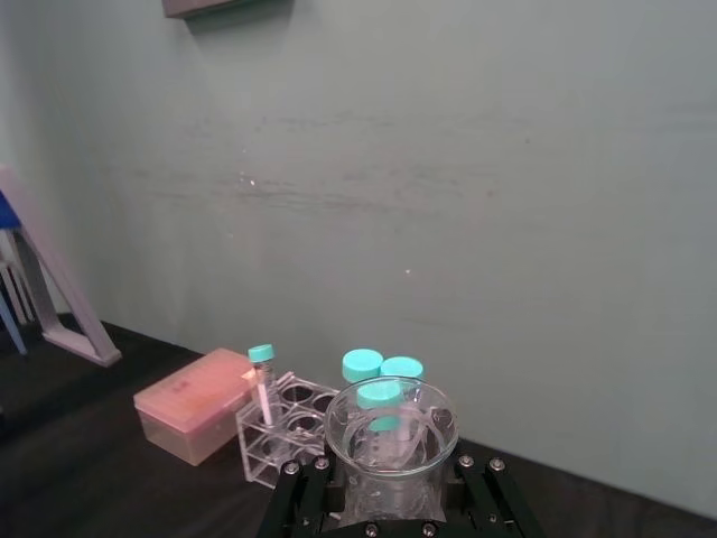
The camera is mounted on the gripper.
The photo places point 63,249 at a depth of 132 centimeters.
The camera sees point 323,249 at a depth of 81 centimeters.
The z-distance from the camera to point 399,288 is 76 centimeters.
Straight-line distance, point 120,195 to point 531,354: 100 centimeters.
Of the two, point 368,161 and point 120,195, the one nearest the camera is point 368,161.
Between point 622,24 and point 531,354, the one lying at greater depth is point 531,354.
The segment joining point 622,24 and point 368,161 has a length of 37 centimeters.
